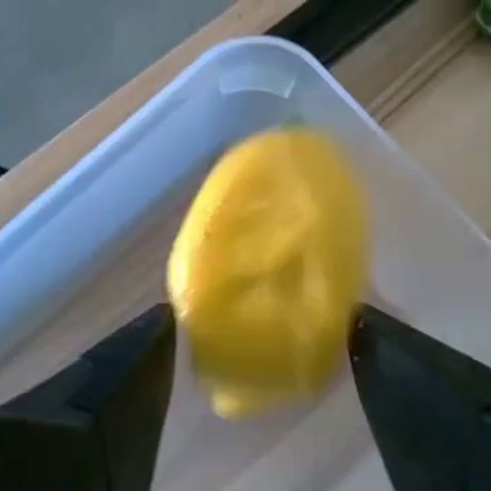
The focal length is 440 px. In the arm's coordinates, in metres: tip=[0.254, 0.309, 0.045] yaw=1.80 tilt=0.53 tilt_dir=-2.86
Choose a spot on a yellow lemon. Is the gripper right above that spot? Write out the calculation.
Yellow lemon: at (265, 259)
Where the gripper would land: (267, 326)
Gap right in the picture ≈ 0.000 m
Gap up in the picture ≈ 0.016 m
Picture right, in the arm's axes = (cos(yaw), sin(yaw)) = (cos(1.80), sin(1.80)) = (-0.227, 0.974)
Picture up, in the arm's axes = (-sin(yaw), cos(yaw)) = (-0.974, -0.227)
Move = gap right × picture right + gap up × picture up = 0.000 × (-0.227, 0.974) + 0.016 × (-0.974, -0.227) = (-0.016, -0.004) m
Goal = tip + move = (0.254, 0.309) + (-0.016, -0.004) = (0.238, 0.305) m
Distance to move = √((-0.016)² + (-0.004)²) = 0.016 m
Lined up (within 0.02 m)? 0.016 < 0.02, so yes
